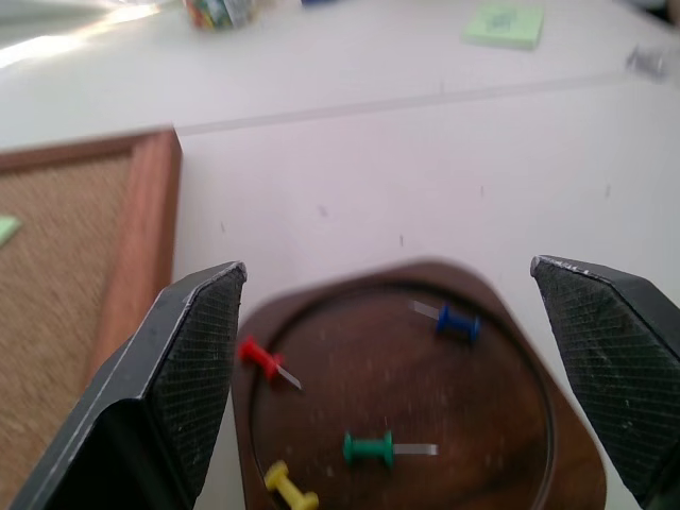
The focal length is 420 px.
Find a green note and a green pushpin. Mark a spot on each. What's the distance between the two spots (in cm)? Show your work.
Green note: at (508, 26), depth ≈ 32.4 cm
Green pushpin: at (355, 448), depth ≈ 11.2 cm
Offset in the image plane ≈ 26.7 cm
Depth offset = 32.4 - 11.2 = 21.2 cm
Straight-line distance = √(offset in the image plane² + depth offset²) = √(26.7² + 21.2²) = 34.1 cm
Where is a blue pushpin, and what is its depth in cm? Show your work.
Pixel: (447, 319)
Opposite edges: (414, 310), (478, 330)
Span in the image = √((478 - 414)² + (330 - 310)²) = 67 px
True span ≈ 2.1 cm
Depth = focal length × true span / span in the image = 420 × 2.1 / 67 = 13.2 cm
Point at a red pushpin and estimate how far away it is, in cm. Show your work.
Pixel: (251, 351)
Opposite edges: (241, 343), (301, 386)
Span in the image = √((301 - 241)² + (386 - 343)²) = 74 px
True span ≈ 2.4 cm
Depth = focal length × true span / span in the image = 420 × 2.4 / 74 = 13.6 cm
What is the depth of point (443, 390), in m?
0.122
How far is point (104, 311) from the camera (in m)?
0.140
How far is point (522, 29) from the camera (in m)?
0.320
